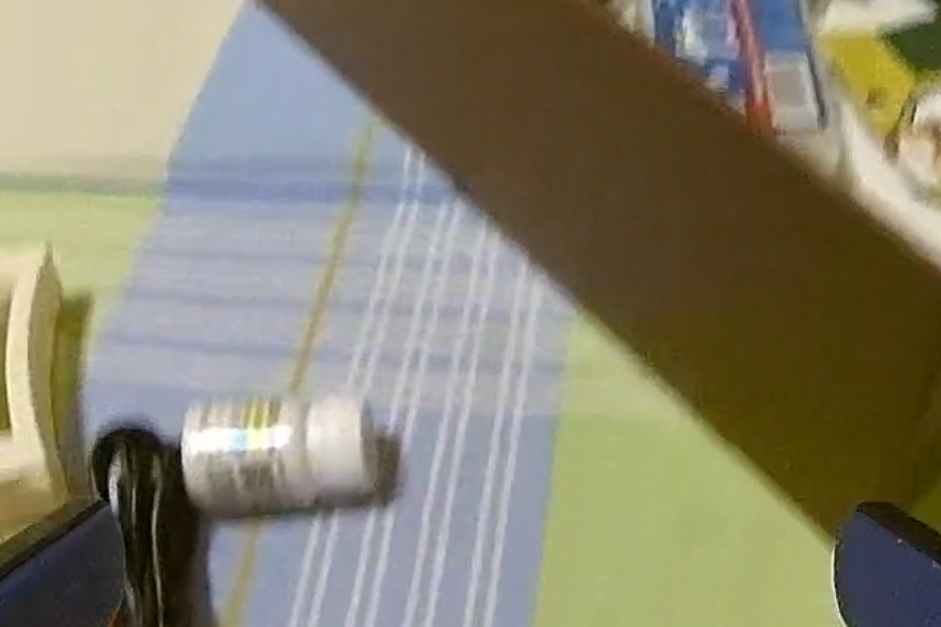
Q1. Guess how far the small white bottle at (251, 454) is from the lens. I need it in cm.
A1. Roughly 26.7 centimetres from the viewpoint.

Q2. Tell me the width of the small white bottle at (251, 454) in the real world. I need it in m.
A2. I'd say 0.030 metres.

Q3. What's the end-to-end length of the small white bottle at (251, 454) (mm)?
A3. Around 52 millimetres, longest side.

